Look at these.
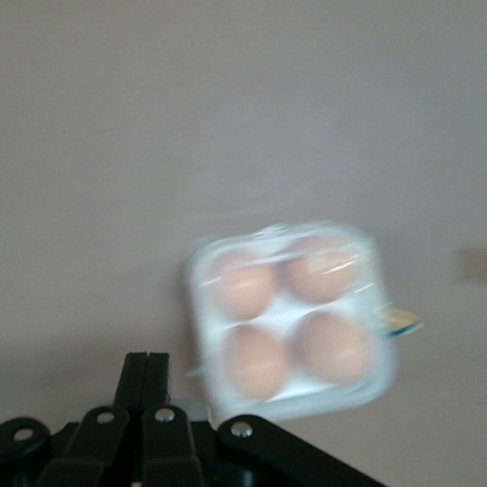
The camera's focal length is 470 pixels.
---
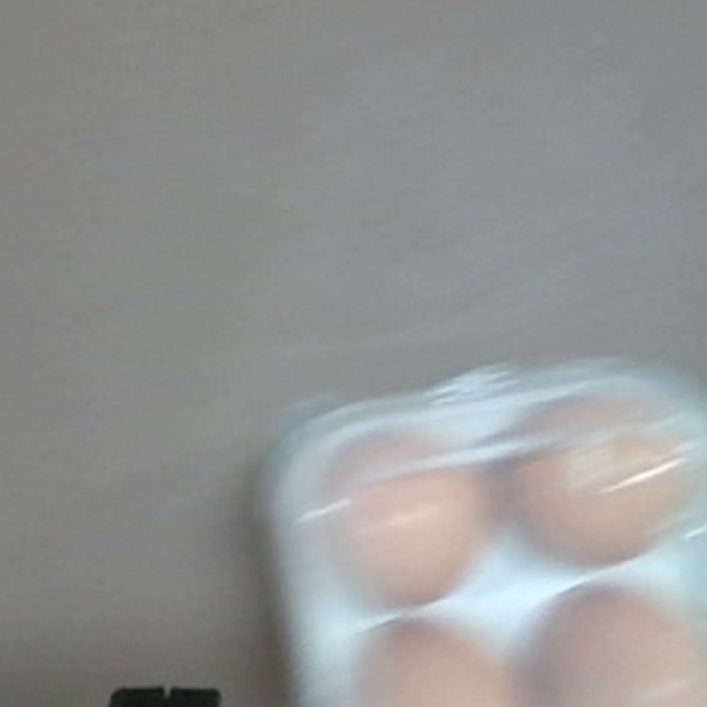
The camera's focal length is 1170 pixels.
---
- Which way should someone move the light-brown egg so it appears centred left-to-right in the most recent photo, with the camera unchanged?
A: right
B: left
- B
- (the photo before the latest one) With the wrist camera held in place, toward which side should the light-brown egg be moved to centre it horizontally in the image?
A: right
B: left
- B
